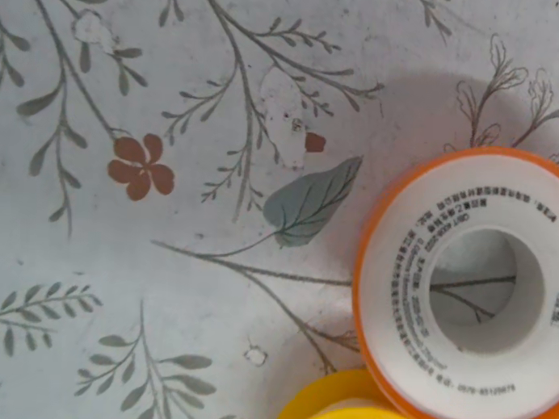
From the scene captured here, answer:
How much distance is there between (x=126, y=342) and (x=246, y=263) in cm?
4.0

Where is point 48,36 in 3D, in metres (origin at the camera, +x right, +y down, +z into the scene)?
(-0.063, -0.046, 0.165)

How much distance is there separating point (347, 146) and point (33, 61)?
9.0cm

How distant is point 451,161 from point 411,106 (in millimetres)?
29

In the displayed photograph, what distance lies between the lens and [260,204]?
0.16 meters

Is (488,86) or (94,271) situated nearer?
(488,86)

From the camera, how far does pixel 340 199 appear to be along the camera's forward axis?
0.520 feet

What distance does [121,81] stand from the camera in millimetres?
163

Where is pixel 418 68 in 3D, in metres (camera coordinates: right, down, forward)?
(0.040, -0.039, 0.151)

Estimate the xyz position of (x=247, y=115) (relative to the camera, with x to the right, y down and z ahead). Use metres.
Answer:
(-0.008, -0.026, 0.160)

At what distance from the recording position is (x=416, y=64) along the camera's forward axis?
15.1 cm

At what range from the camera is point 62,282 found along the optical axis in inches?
6.77

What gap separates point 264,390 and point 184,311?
0.03 metres

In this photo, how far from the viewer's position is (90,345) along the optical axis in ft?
0.57

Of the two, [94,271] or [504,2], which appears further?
[94,271]

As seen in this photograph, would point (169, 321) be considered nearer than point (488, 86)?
No

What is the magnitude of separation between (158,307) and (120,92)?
0.191 ft

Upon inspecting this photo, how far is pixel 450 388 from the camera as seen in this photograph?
137mm

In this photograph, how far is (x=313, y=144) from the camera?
15.8 cm

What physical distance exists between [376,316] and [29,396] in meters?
0.10

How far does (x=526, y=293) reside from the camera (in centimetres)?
14.3
